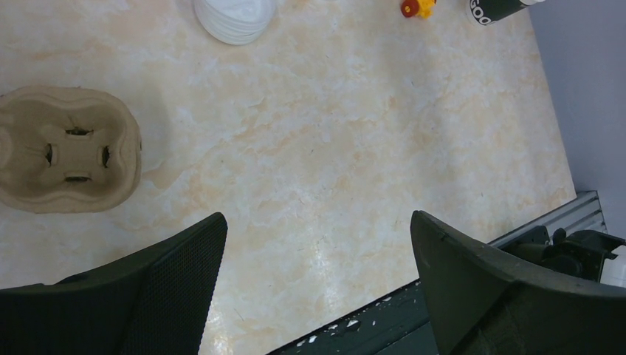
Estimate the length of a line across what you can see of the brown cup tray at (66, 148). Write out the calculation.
Actual span ≈ 10.6 cm
Edge pixels: (70, 87), (70, 212)
Span in the image = 212 − 87 = 125 px
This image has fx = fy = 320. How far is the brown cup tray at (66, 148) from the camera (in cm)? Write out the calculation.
Distance from the camera = focal length × actual span ÷ span in the image = 320 × 10.6 ÷ 125 = 27.1 cm
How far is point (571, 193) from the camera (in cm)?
68.3
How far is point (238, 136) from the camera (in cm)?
40.4
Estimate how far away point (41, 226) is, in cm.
31.5
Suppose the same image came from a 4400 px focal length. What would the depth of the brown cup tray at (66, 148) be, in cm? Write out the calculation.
Distance from the camera = focal length × actual span ÷ span in the image = 4400 × 10.6 ÷ 125 = 373.1 cm
